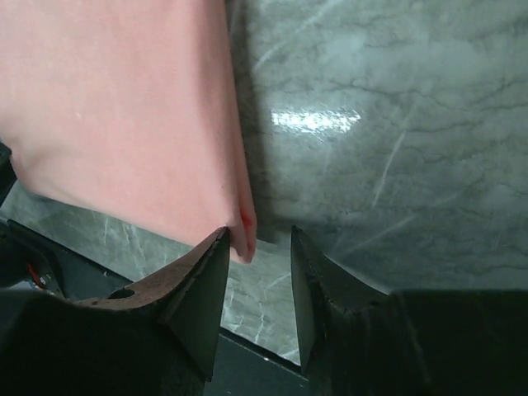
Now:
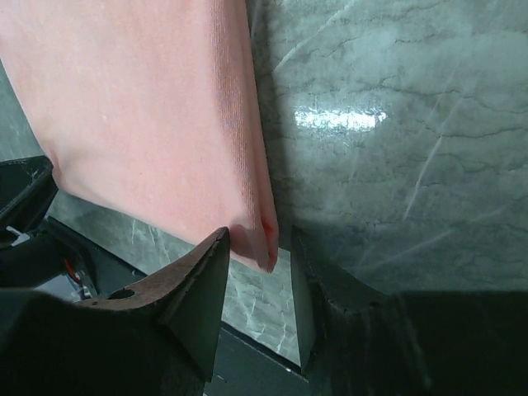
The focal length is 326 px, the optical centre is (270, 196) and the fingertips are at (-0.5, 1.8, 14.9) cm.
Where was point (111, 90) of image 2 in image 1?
[86, 86]
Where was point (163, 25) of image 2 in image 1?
[144, 24]
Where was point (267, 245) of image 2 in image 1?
[246, 238]
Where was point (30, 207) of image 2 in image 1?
out of view
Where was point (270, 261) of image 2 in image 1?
[248, 253]
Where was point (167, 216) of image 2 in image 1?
[144, 213]
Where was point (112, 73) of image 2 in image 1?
[87, 70]
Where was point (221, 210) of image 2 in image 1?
[201, 205]
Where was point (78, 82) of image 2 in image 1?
[49, 78]
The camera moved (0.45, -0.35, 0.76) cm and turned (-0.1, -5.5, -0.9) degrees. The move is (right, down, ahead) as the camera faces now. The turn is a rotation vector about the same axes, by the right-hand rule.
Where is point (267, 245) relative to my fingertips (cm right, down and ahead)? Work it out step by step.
In image 1: (246, 238)
Lens distortion: small
Corrected for the turn = (246, 238) rotated by (0.1, 5.5, 0.9) degrees = (277, 237)
Parallax in x = 277 - 267 = 10 px
Pixels from centre = 277 - 270 = 7 px
Depth = (focal length · move right - pixels from centre · move ahead) / parallax = (326 · 0.45 - 7 · 0.76) / 10 = (146.7 - 5.32) / 10 = 141.38 / 10 = 14.1 cm
Right of the camera = (x - centre x) · depth / focal length = (267 - 270) · 14.1 / 326 = -0.1 cm
Down from the camera = (y - centre y) · depth / focal length = (245 - 196) · 14.1 / 326 = 2.1 cm
Offset = (right, down, depth) - fingertips = (-0.1, 2.1, 14.1) - (-0.5, 1.8, 14.9) = (0.4, 0.3, -0.8) cm
If I closed now, would that point be between the fingertips? yes
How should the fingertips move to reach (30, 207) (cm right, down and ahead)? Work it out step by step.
In image 1: out of view, so can't triangulate
Depth by eye ≈ 28.8 cm
Right of the camera ≈ -21.6 cm
Down from the camera ≈ 1.0 cm
Offset = (right, down, depth) - fingertips = (-21.6, 1.0, 28.8) - (-0.5, 1.8, 14.9) = (-21.1, -0.8, 13.9) cm
If I closed now, would that point be between the fingertips? no
